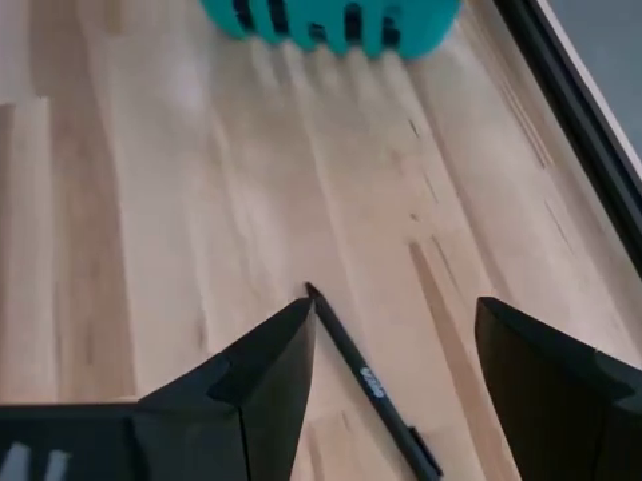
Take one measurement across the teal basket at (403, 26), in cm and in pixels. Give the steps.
Real size ≈ 17.0 cm
Opposite edges: (222, 29), (448, 29)
Size in the image = 448 - 222 = 226 px
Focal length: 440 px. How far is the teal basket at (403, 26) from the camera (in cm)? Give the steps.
Distance from the camera = focal length × real size / size in the image = 440 × 17.0 / 226 = 33.1 cm
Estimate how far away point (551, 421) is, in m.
0.072
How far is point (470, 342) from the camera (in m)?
0.261
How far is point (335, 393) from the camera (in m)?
0.248
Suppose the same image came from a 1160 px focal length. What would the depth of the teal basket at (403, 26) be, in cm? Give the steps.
Distance from the camera = focal length × real size / size in the image = 1160 × 17.0 / 226 = 87.3 cm
